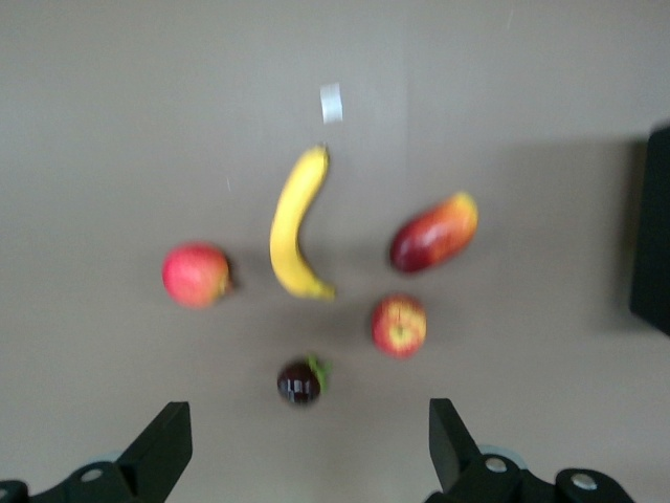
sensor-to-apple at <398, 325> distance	496 mm
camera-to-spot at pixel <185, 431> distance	146 mm
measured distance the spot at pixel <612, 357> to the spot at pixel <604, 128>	312 mm
